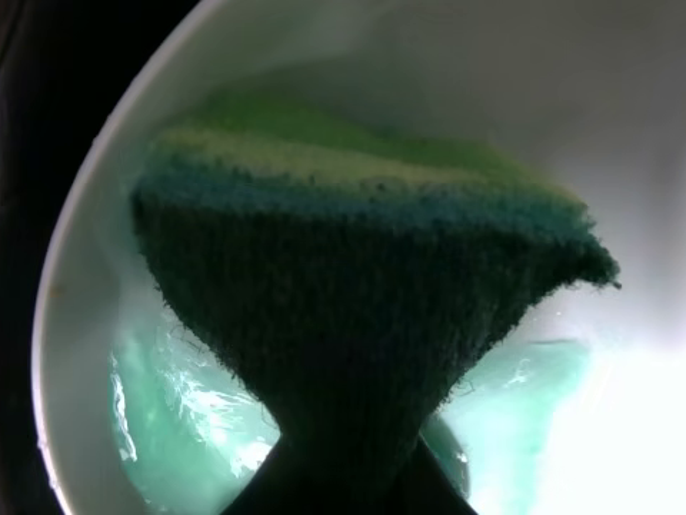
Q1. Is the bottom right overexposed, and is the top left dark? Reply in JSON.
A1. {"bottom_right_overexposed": true, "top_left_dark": true}

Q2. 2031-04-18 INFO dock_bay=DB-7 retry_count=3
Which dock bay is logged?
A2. DB-7

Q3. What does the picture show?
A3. A close-up of a squeezed sponge with a dark, fuzzy scouring side and a green-yellow edge, held over a pale, round-rimmed surface with shiny greenish patches.

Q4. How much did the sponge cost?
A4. The photo can't tell me what it cost.

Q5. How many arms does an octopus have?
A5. Eight arms

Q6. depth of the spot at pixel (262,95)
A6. Roughly 76 millimetres

